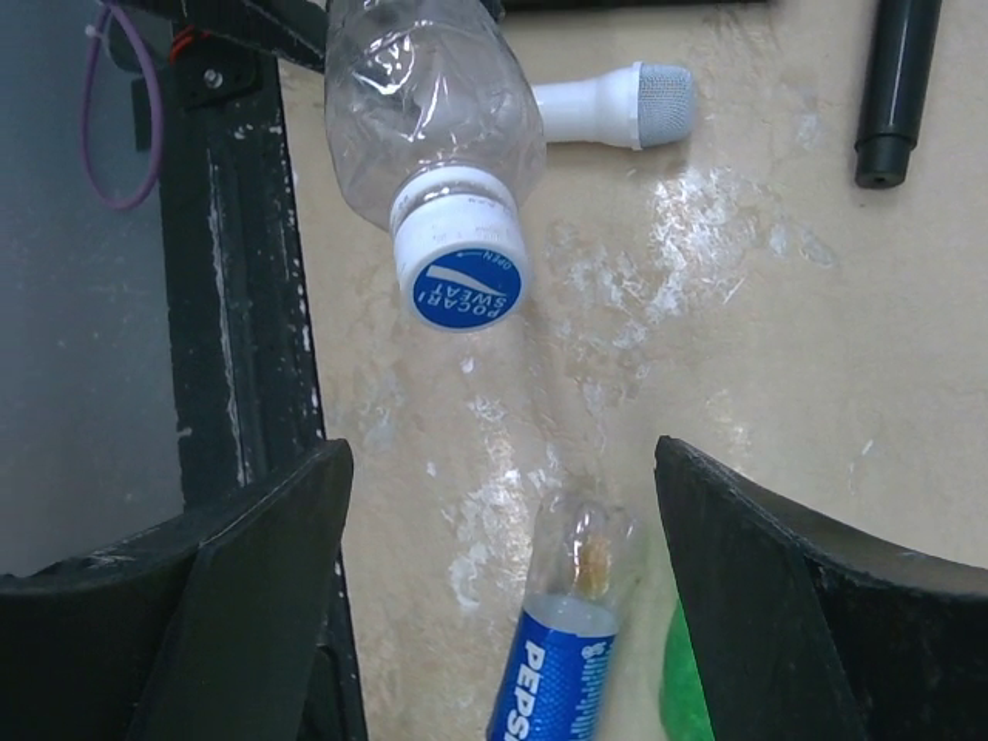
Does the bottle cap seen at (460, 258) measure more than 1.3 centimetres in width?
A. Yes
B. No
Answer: A.
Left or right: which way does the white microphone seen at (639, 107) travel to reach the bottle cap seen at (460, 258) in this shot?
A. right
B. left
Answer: B.
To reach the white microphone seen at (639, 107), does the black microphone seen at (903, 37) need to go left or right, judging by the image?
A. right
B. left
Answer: B.
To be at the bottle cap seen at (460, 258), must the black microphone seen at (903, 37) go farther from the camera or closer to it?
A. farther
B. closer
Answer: B.
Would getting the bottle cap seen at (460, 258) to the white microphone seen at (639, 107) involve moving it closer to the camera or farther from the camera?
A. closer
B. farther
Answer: B.
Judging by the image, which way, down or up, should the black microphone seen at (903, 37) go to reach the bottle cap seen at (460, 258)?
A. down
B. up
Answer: A.
